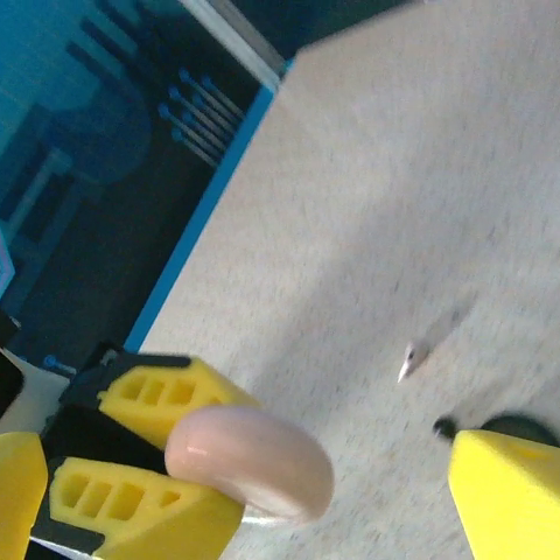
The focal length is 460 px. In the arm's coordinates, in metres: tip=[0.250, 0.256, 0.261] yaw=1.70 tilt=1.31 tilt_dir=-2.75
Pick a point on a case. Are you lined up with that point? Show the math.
Case: at (251, 461)
Going straight down, the gripper lands: right of the picture
Gap right in the picture ≈ -0.017 m
Gap up in the picture ≈ 0.008 m
Picture right, in the arm's axes = (cos(yaw), sin(yaw)) = (cos(1.70), sin(1.70)) = (-0.129, 0.992)
Picture up, in the arm's axes = (-sin(yaw), cos(yaw)) = (-0.992, -0.129)
Move = gap right * picture right + gap up * picture up = -0.017 * (-0.129, 0.992) + 0.008 * (-0.992, -0.129) = (-0.006, -0.018) m
Target = tip + move = (0.250, 0.256) + (-0.006, -0.018) = (0.244, 0.238) m
Distance to move = sqrt((-0.006)^2 + (-0.018)^2) = 0.019 m
Lined up (within 0.02 m)? 0.019 < 0.02, so yes
